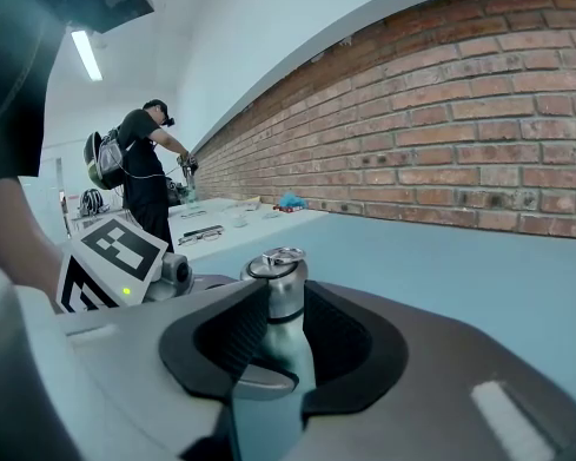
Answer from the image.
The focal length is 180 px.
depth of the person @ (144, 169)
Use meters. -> 0.908 meters
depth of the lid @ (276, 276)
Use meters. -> 0.125 meters
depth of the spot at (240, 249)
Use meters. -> 0.501 meters
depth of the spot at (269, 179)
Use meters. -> 1.058 meters
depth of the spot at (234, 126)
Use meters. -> 1.232 meters
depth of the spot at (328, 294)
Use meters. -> 0.094 meters
